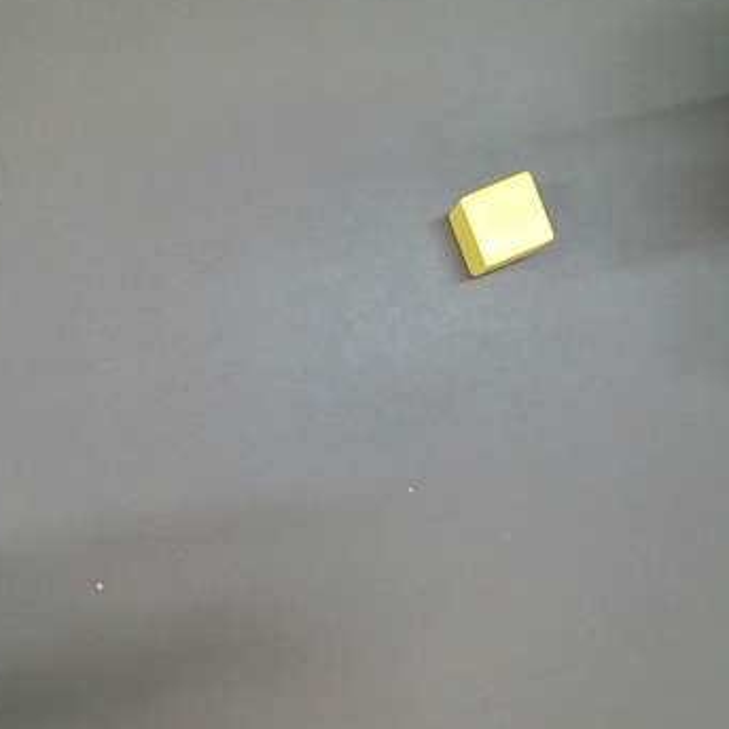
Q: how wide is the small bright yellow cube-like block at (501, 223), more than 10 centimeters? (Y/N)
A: N
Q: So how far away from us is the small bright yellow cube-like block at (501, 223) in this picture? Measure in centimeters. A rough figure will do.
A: roughly 55 centimeters
